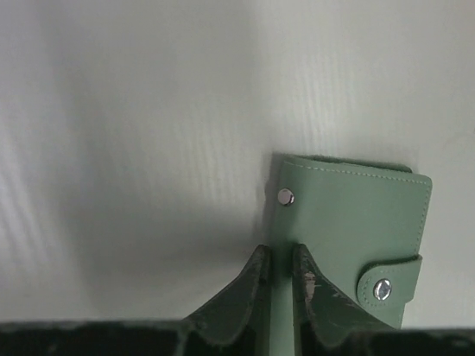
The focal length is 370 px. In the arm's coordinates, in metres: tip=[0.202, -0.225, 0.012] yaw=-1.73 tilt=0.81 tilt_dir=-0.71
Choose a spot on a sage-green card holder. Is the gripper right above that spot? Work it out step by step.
Sage-green card holder: at (352, 212)
Spot straight below the gripper: (274, 249)
Error right in the image ≈ 0.031 m
Error up in the image ≈ 0.015 m
Image right, in the arm's axes = (cos(yaw), sin(yaw)) = (cos(-1.73), sin(-1.73)) = (-0.159, -0.987)
Image up, in the arm's axes = (-sin(yaw), cos(yaw)) = (0.987, -0.159)
Move = error right × image right + error up × image up = 0.031 × (-0.159, -0.987) + 0.015 × (0.987, -0.159) = (0.010, -0.033) m
New position = tip + move = (0.202, -0.225) + (0.010, -0.033) = (0.212, -0.258) m
Distance to move = √(0.010² + (-0.033)²) = 0.034 m
Lined up (within 0.02 m)? 0.034 ≥ 0.02, so no
